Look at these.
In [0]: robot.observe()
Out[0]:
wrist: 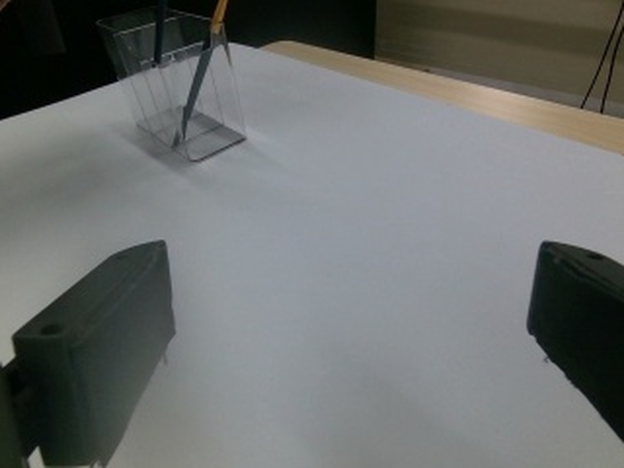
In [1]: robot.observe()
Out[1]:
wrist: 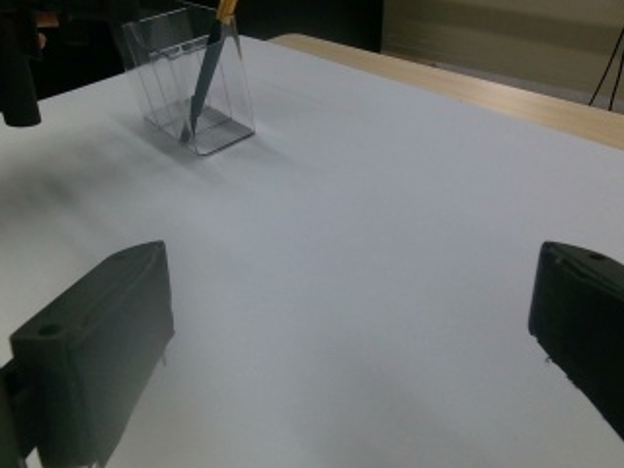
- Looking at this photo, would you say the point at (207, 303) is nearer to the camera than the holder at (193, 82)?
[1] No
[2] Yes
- 2
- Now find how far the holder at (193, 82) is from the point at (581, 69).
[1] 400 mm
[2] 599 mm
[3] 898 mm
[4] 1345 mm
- 4
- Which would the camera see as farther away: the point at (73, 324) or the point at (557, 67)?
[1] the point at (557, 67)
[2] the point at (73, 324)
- 1
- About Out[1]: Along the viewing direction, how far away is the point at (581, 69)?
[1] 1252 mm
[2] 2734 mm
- 1
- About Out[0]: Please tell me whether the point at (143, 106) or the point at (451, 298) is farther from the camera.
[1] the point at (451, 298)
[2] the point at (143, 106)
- 2
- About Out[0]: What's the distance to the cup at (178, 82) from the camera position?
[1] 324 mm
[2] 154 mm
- 1
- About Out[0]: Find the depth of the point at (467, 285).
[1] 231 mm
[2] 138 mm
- 1
